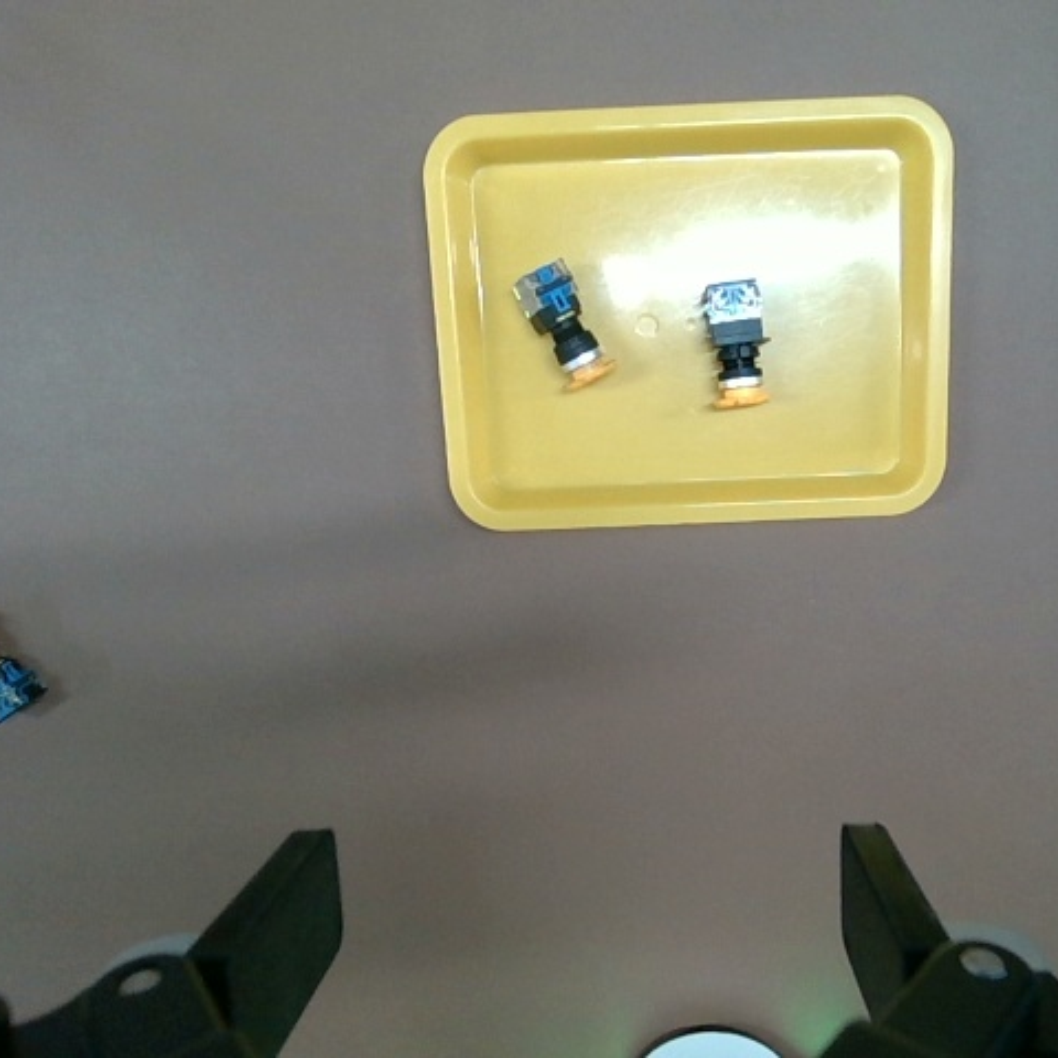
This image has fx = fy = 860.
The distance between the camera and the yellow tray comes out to 55.6 cm.
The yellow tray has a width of 33.0 cm.
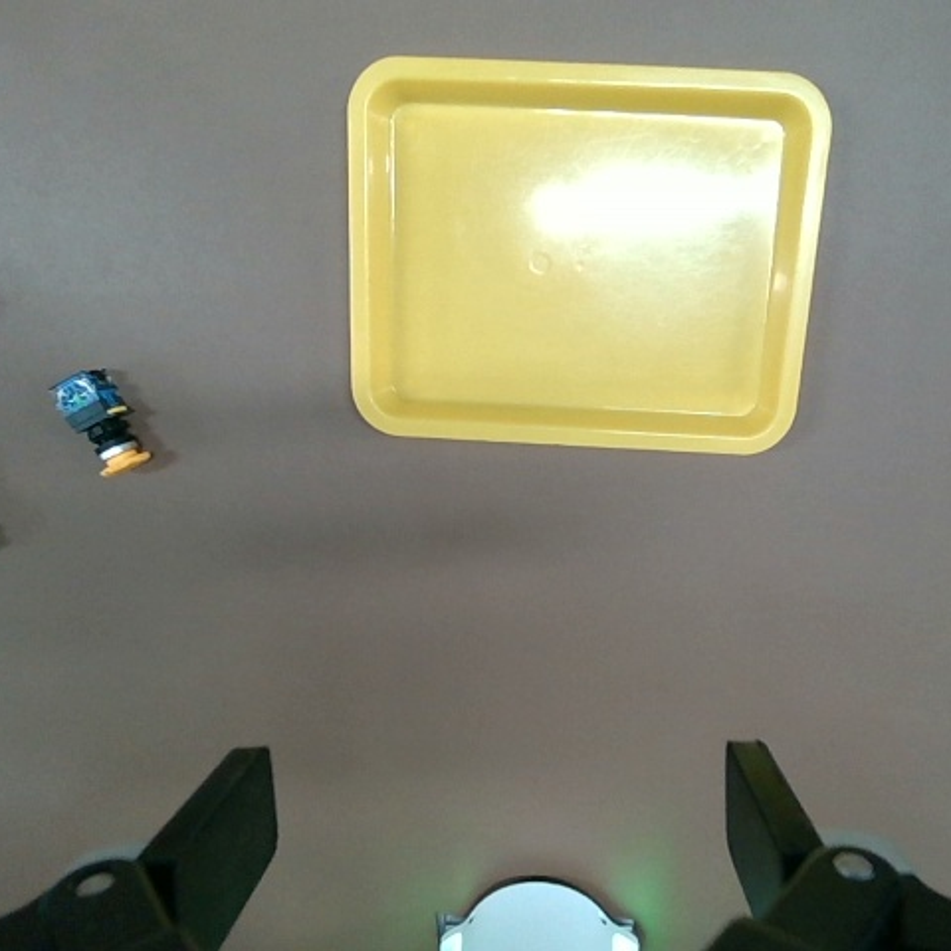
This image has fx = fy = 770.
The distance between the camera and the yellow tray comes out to 56.4 cm.
